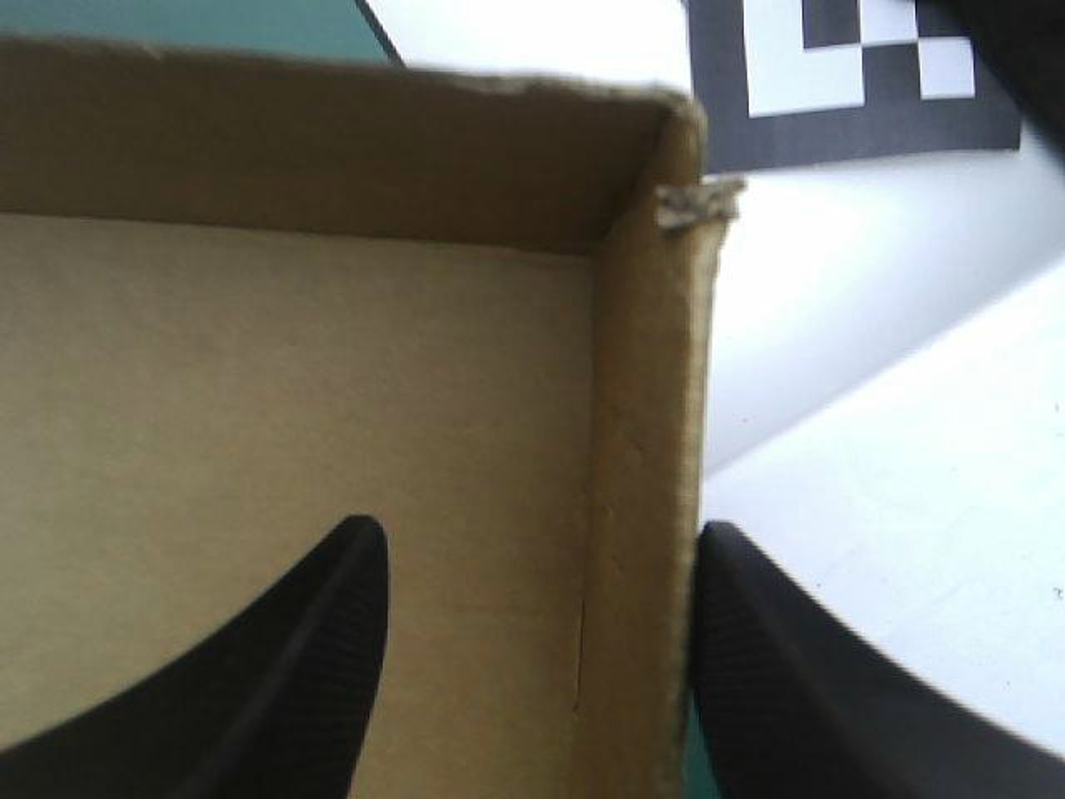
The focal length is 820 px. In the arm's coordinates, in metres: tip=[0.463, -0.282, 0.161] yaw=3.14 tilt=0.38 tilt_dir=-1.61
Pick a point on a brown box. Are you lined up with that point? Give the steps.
Brown box: at (308, 295)
Where the gripper would land: (529, 494)
Gap right in the image ~ -0.056 m
Gap up in the image ~ 0.049 m
Image right, in the arm's axes = (cos(yaw), sin(yaw)) = (cos(3.14), sin(3.14)) = (-1.000, 0.002)
Image up, in the arm's axes = (-sin(yaw), cos(yaw)) = (-0.002, -1.000)
Move = gap right * image right + gap up * image up = -0.056 * (-1.000, 0.002) + 0.049 * (-0.002, -1.000) = (0.056, -0.049) m
Target = tip + move = (0.463, -0.282) + (0.056, -0.049) = (0.519, -0.331) m
Length of the move = sqrt(0.056**2 + (-0.049)**2) = 0.074 m
Lined up (within 0.02 m)? 0.074 >= 0.02, so no
